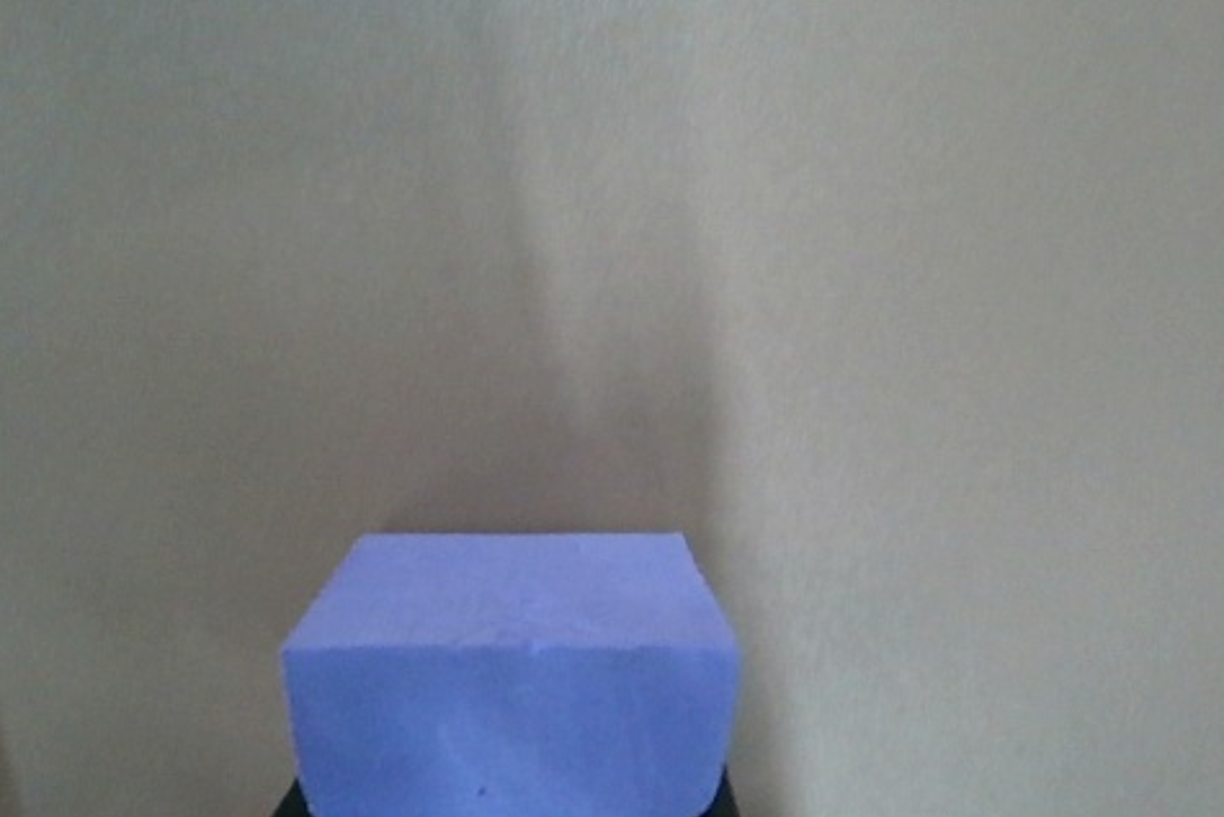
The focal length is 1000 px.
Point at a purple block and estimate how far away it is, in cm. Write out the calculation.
Position in the image: (514, 699)
Opposite edges: (306, 797), (711, 793)
Apparent span = sqrt((711 - 306)**2 + (797 - 793)**2) = 405 px
Real span ~ 5.3 cm
Distance from the camera = focal length * real span / apparent span = 1000 * 5.3 / 405 = 13.1 cm
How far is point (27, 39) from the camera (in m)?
0.17
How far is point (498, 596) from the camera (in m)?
0.14
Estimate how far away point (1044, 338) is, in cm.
18.8
